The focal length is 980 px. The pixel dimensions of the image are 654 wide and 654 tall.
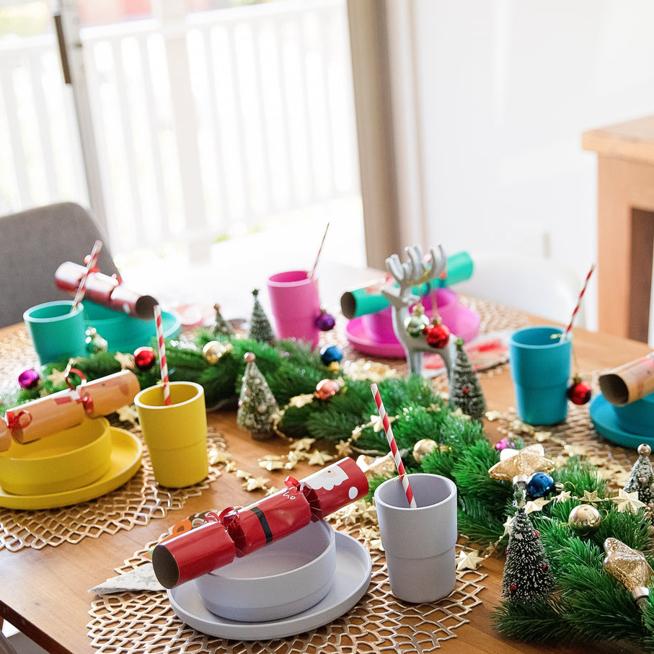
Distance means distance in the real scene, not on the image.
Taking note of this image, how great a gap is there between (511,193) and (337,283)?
157 centimetres

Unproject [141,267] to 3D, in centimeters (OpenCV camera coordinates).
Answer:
(-92, -30, 490)

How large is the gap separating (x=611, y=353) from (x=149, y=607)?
0.79m

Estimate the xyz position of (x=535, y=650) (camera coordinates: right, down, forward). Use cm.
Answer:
(17, 26, 79)

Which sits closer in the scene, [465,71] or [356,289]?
[356,289]

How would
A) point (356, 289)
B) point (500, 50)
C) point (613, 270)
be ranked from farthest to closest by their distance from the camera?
point (500, 50) > point (613, 270) > point (356, 289)

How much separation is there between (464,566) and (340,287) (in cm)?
92

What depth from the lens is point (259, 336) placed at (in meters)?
1.48

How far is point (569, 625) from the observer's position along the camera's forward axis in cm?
78

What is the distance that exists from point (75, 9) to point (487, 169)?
4.58 feet

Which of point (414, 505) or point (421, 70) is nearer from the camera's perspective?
point (414, 505)

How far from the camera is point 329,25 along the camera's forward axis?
4.90 meters

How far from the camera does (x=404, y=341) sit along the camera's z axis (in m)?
1.29

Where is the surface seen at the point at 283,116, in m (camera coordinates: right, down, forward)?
(-0.21, -1.03, 4.81)

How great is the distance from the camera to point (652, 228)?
2277mm

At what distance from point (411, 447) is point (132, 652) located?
1.30ft

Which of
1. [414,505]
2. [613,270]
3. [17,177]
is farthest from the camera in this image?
[17,177]

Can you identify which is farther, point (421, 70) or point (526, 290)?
point (421, 70)

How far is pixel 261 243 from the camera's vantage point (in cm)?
508

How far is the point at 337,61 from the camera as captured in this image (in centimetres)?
499

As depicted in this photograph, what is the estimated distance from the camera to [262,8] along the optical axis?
185 inches

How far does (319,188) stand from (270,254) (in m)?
3.09

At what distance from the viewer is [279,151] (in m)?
4.89
